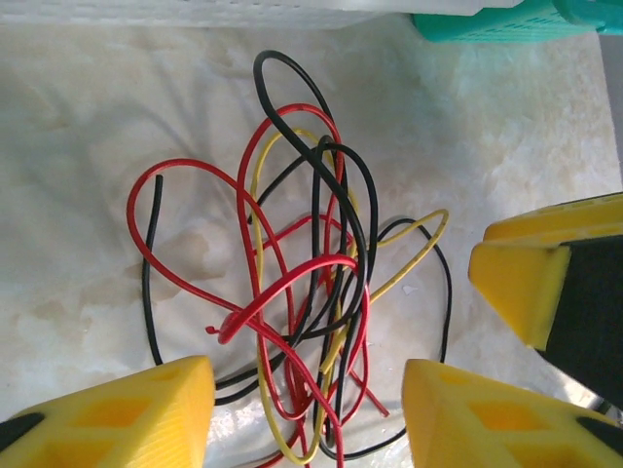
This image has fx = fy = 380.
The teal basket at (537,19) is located 26 cm from the end effector's fingertips.
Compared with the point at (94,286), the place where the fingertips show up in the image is lower.
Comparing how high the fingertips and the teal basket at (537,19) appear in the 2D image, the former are lower.
